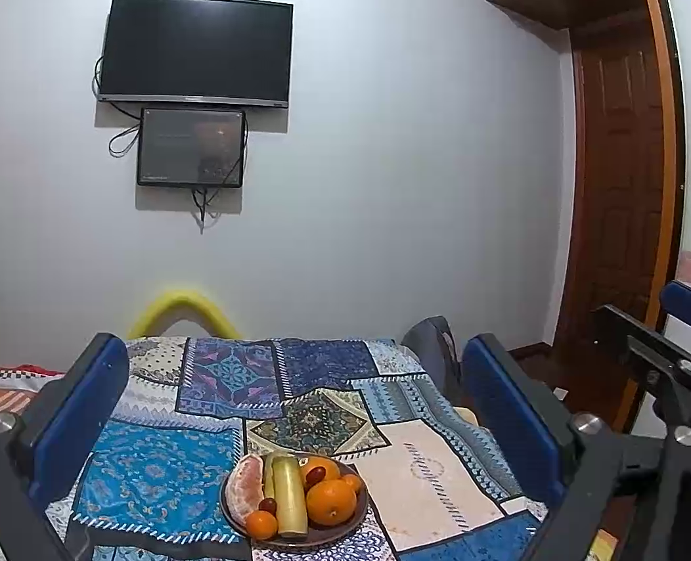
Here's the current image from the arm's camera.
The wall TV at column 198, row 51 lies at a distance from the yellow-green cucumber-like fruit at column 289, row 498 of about 1.4 m.
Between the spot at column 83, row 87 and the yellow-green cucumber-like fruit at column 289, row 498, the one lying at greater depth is the spot at column 83, row 87.
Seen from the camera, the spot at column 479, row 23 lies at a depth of 1.7 m.
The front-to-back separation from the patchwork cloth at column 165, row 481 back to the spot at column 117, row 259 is 0.9 m.
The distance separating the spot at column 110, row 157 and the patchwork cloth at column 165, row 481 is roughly 1.3 m.
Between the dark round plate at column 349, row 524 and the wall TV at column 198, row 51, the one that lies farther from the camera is the wall TV.
